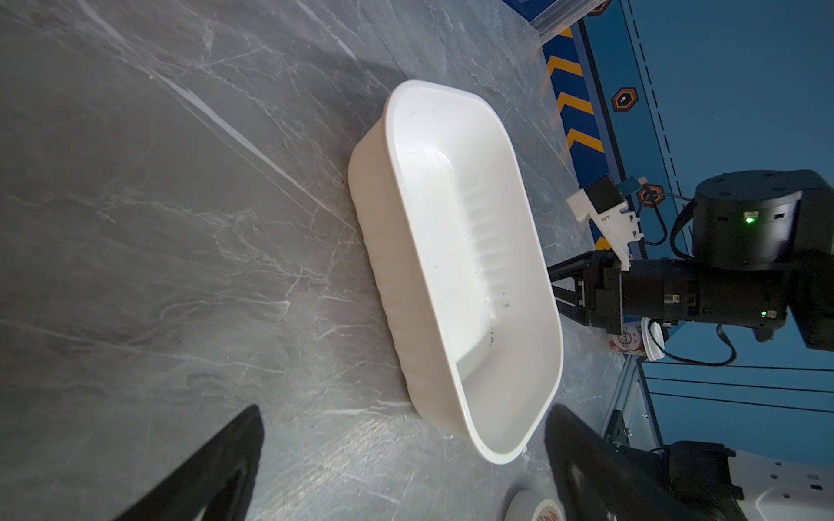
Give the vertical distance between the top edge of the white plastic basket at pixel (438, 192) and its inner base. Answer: roughly 0.07 m
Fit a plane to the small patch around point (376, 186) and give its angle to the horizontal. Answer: roughly 79°
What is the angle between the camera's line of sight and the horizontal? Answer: roughly 45°
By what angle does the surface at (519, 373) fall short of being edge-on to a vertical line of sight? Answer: roughly 11°
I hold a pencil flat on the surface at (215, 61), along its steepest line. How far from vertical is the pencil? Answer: roughly 90°
